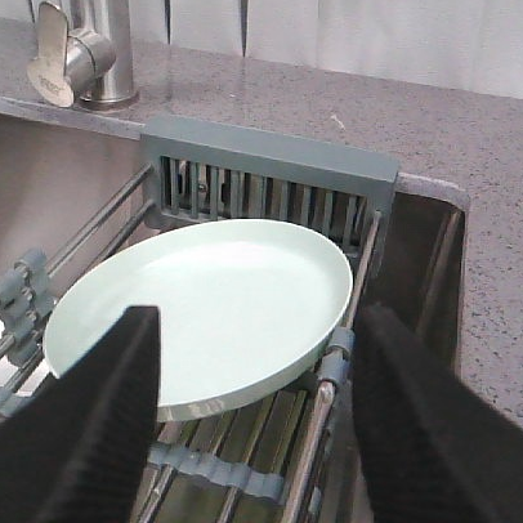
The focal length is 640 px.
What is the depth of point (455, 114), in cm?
53.7
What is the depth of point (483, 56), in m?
0.566
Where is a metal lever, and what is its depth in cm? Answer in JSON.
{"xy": [72, 58], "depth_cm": 45.7}
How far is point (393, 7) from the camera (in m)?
0.569
